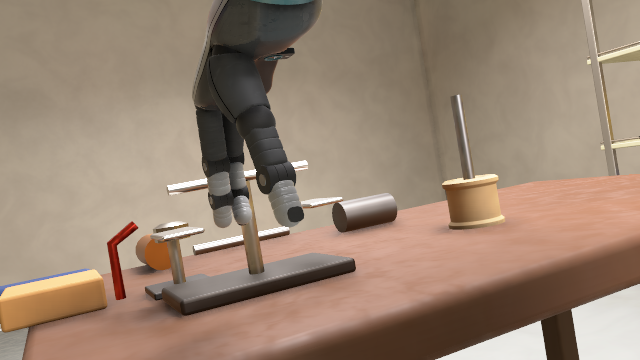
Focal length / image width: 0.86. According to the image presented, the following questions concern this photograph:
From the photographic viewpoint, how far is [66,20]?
4.967m

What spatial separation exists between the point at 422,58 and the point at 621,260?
642.1cm

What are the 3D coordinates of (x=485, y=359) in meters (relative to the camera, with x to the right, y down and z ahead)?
(0.662, 0.718, 2.213)

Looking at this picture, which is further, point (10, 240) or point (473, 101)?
point (473, 101)

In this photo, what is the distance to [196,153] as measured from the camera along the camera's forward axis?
5.405 meters

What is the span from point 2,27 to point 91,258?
2.131m

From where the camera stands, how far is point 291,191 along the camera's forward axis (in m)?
0.305

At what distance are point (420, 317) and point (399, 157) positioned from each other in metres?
6.100

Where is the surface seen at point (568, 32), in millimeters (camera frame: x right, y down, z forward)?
(2181, -1295, 4852)

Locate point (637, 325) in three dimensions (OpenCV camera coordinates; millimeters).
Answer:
(1325, 607, 2307)

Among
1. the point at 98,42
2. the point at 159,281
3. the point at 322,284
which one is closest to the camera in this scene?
the point at 322,284

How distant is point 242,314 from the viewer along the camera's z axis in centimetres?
46.1

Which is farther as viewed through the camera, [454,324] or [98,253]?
[98,253]

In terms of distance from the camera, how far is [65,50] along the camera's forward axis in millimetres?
4948

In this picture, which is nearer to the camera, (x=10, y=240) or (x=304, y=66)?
(x=10, y=240)

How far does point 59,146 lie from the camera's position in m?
4.880

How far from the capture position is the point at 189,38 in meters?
5.444

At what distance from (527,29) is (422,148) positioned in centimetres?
186.6

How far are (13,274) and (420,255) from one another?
16.187ft

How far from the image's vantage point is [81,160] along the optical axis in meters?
4.951

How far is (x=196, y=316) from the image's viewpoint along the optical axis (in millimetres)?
482

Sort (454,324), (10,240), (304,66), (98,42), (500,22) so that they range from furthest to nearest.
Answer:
1. (304,66)
2. (500,22)
3. (98,42)
4. (10,240)
5. (454,324)

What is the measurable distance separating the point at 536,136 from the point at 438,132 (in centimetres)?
146.7
